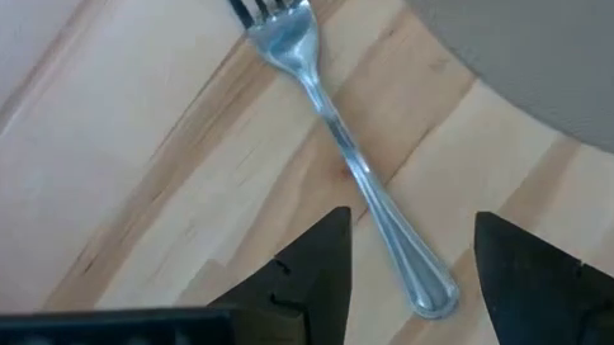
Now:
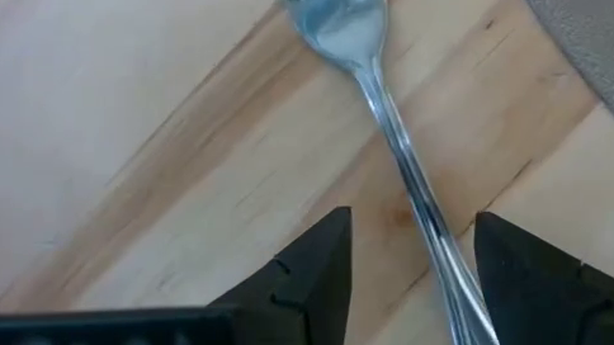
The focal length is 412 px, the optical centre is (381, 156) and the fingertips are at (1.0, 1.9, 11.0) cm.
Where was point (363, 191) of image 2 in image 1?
[314, 158]
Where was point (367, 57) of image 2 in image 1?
[307, 66]
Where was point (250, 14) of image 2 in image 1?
[226, 45]
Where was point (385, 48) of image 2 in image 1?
[319, 59]
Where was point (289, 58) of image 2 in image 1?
[255, 72]
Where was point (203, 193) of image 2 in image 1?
[207, 168]
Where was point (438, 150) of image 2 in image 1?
[364, 124]
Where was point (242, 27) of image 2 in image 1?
[222, 53]
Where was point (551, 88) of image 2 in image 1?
[440, 71]
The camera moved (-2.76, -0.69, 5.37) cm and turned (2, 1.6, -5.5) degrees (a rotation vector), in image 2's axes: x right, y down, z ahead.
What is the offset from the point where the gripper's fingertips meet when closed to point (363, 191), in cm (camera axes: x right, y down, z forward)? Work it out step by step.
Match in image 1: (314, 158)
Lens distortion: small
Without the rotation = (314, 158) rotated by (-2, -1.6, 5.5) degrees = (302, 165)
Disparity in x = 302 - 363 = -61 px
Pixels from centre = 302 - 381 = -79 px
Depth = (focal length * move right - pixels from centre * move ahead) / disparity = (412 * (-2.76) - (-79) * 5.37) / (-61) = (-1137.12 - (-424.23)) / (-61) = -712.89 / (-61) = 11.7 cm
Right of the camera = (x - centre x) * depth / focal length = (363 - 381) * 11.7 / 412 = -0.5 cm
Down from the camera = (y - centre y) * depth / focal length = (191 - 156) * 11.7 / 412 = 1.0 cm
Offset = (right, down, depth) - fingertips = (-0.5, 1.0, 11.7) - (1.0, 1.9, 11.0) = (-1.5, -0.9, 0.7) cm
Between the fingers? maybe
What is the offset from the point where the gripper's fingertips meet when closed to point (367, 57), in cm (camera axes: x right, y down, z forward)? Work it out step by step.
Match in image 1: (307, 66)
Lens distortion: small
Without the rotation = (307, 66) rotated by (-2, -1.6, 5.5) degrees = (304, 73)
Disparity in x = 304 - 367 = -63 px
Pixels from centre = 304 - 381 = -77 px
Depth = (focal length * move right - pixels from centre * move ahead) / disparity = (412 * (-2.76) - (-77) * 5.37) / (-63) = (-1137.12 - (-413.49)) / (-63) = -723.63 / (-63) = 11.5 cm
Right of the camera = (x - centre x) * depth / focal length = (367 - 381) * 11.5 / 412 = -0.4 cm
Down from the camera = (y - centre y) * depth / focal length = (57 - 156) * 11.5 / 412 = -2.8 cm
Offset = (right, down, depth) - fingertips = (-0.4, -2.8, 11.5) - (1.0, 1.9, 11.0) = (-1.4, -4.7, 0.5) cm
Between the fingers? no
